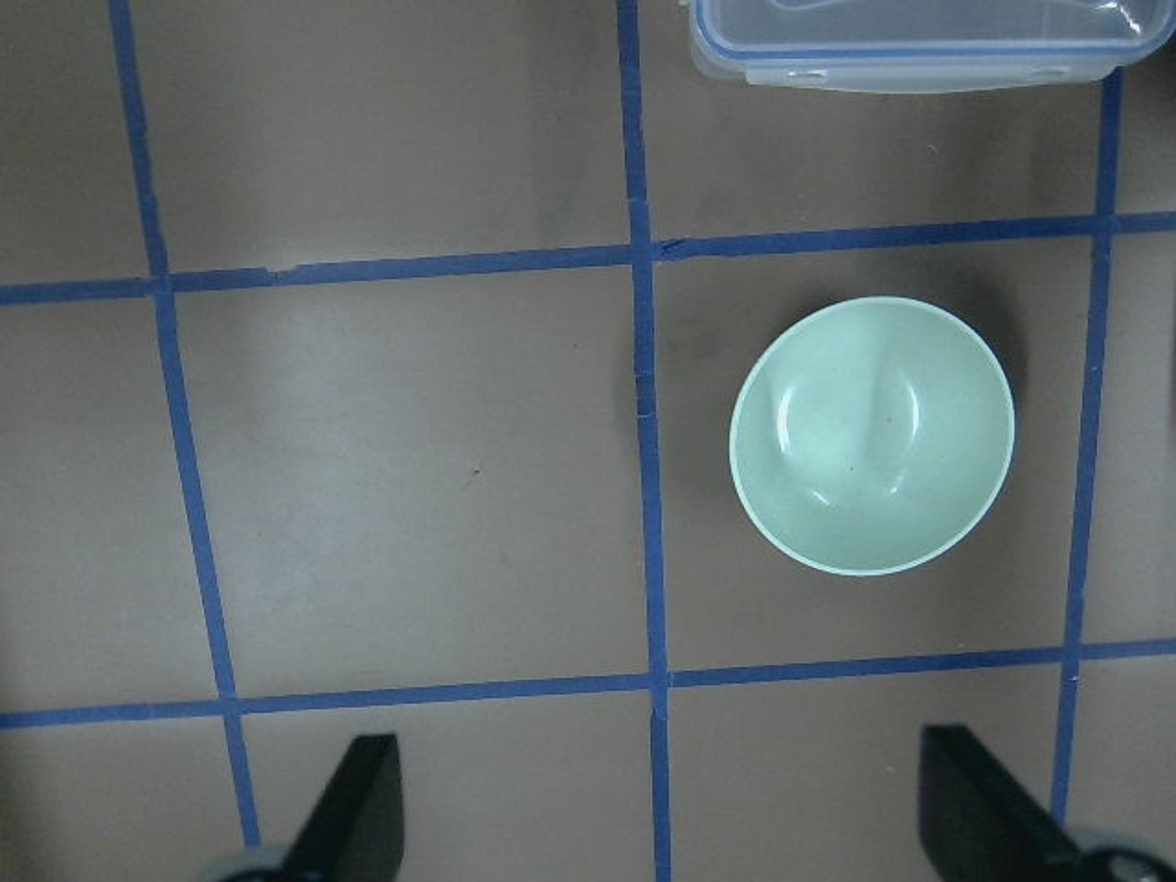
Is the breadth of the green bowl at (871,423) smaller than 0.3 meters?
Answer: Yes
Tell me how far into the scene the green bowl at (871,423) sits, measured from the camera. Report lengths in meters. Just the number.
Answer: 0.452
